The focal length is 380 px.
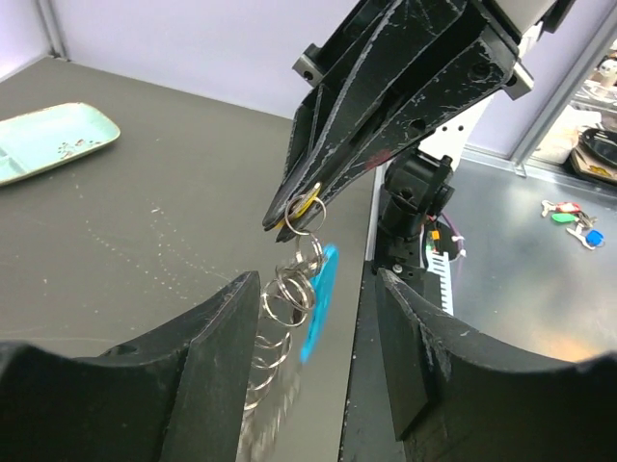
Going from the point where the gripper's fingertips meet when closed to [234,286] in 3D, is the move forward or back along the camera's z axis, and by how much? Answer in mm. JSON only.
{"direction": "back", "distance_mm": 25}

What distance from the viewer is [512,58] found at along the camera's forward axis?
14.5cm

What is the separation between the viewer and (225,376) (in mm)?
96

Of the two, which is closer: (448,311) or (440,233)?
(448,311)

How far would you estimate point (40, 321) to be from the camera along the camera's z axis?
1.340 ft

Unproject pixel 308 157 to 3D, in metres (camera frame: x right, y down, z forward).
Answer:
(-0.003, -0.035, 0.177)

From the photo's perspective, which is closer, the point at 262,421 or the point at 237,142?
the point at 262,421

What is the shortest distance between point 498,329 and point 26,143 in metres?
0.741

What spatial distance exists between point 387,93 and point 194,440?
0.479ft

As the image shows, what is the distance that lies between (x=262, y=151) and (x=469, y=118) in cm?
35.7

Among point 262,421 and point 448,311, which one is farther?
point 448,311

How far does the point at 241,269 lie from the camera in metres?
0.501

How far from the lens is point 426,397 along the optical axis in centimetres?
7.9

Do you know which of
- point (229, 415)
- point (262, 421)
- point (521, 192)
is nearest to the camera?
point (229, 415)

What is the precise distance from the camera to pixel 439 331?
86 mm

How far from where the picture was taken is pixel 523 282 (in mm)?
569

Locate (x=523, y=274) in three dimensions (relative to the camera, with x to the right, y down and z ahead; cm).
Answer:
(32.5, 6.7, 58.0)

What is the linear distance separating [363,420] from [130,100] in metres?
0.683

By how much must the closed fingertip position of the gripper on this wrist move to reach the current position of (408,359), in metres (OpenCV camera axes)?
(0.023, 0.013, -0.055)

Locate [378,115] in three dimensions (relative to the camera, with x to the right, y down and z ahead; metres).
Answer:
(0.029, -0.052, 0.169)

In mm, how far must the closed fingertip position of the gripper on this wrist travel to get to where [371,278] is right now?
390

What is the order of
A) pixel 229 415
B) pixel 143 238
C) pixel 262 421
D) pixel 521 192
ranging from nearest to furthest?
pixel 229 415 < pixel 262 421 < pixel 143 238 < pixel 521 192

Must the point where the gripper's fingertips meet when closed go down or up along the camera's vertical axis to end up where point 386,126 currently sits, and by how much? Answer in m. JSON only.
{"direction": "up", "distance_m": 0.065}

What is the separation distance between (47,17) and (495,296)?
0.993 m

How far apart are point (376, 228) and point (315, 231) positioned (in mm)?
96

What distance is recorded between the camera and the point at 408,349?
0.307 feet

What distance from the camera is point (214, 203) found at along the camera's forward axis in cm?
57.1
